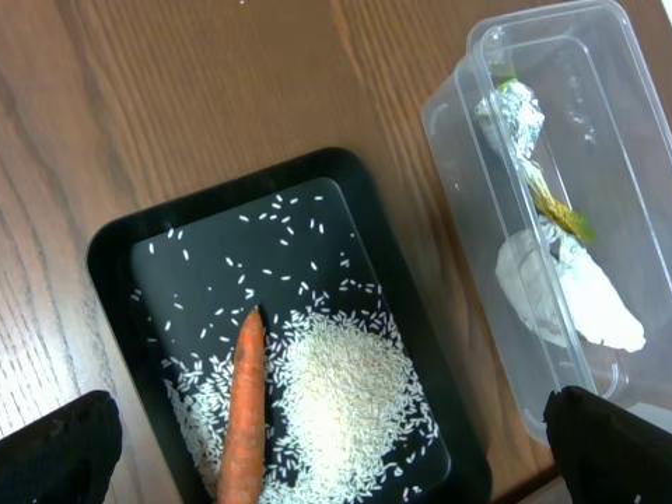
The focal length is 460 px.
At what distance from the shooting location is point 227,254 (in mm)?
315

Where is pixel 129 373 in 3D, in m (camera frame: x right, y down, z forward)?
(-0.124, 0.072, 0.269)

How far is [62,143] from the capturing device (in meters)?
0.29

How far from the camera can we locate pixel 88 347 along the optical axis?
286mm

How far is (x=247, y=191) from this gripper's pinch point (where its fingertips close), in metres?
0.24

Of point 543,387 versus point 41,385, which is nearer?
point 41,385

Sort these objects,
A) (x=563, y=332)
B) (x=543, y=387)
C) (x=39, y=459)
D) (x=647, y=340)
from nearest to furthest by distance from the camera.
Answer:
1. (x=39, y=459)
2. (x=563, y=332)
3. (x=543, y=387)
4. (x=647, y=340)

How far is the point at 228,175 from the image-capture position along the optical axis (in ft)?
1.05

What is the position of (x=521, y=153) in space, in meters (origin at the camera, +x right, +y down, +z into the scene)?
(0.144, -0.077, 0.354)

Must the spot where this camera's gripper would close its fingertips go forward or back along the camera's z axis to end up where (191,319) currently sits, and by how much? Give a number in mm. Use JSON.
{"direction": "forward", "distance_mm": 209}

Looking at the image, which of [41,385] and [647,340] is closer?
[41,385]

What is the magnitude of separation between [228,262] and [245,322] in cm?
4.3

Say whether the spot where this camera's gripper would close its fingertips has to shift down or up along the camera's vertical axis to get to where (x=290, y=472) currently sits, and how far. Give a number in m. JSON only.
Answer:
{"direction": "down", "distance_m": 0.117}

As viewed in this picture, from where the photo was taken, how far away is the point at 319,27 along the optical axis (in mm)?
354

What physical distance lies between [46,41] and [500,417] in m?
0.43

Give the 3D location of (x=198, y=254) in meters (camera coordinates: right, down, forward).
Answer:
(-0.095, 0.001, 0.310)

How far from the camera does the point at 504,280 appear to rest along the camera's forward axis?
325 mm

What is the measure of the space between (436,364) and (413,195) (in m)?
0.13

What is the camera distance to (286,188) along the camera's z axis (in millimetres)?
329

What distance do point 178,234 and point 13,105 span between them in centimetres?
13.3

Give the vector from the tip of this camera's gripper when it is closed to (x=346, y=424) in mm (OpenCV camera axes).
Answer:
(9, 89, 228)

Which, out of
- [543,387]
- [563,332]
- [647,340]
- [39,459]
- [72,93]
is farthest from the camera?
[647,340]

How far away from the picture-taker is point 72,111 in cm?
29.9

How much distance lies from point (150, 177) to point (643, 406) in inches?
16.31

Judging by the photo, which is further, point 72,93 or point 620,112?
point 620,112

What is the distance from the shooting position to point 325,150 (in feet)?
1.03

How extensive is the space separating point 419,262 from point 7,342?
0.28 m
